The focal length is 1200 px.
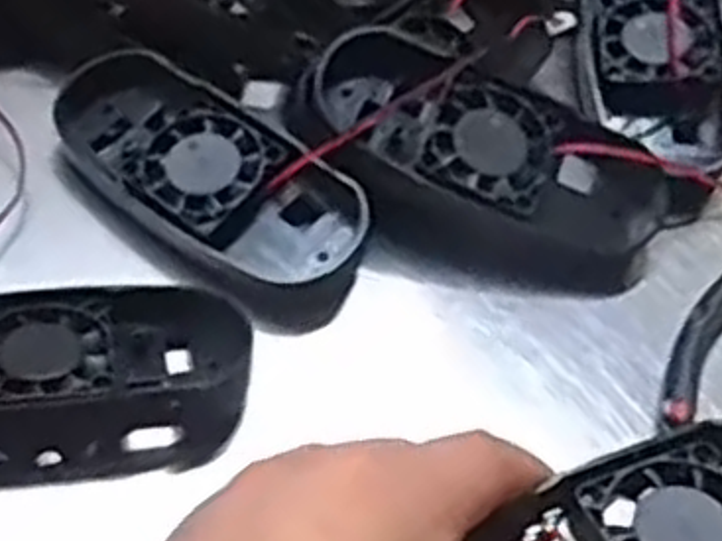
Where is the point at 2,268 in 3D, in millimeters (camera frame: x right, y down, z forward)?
(-112, -1, 368)

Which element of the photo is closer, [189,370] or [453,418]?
[189,370]

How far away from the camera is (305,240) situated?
1.240 feet

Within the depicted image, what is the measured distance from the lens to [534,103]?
395 mm

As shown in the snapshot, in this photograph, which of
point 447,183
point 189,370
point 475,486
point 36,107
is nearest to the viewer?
point 475,486

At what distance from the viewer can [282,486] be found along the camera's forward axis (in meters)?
0.249

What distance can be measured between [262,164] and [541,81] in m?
0.128

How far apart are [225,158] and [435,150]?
0.218 ft

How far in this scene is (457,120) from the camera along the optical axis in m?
0.387

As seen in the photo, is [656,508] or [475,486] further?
[656,508]

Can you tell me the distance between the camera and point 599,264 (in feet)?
1.270

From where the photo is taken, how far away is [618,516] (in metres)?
0.294

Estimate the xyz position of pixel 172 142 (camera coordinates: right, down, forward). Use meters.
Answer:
(-0.061, -0.041, 0.386)

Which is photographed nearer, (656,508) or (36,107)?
(656,508)

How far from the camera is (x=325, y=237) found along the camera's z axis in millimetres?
380

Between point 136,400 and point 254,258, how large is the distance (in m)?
0.067

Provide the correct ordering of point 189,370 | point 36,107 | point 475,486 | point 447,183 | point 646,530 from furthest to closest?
point 36,107 → point 447,183 → point 189,370 → point 646,530 → point 475,486

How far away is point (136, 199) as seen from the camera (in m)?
0.376

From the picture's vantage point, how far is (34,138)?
0.410 m

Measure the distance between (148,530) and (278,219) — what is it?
0.348 feet

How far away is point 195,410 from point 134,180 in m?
0.086

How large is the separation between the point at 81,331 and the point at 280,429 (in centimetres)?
8.1

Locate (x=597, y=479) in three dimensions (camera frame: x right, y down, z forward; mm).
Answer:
(57, 51, 297)
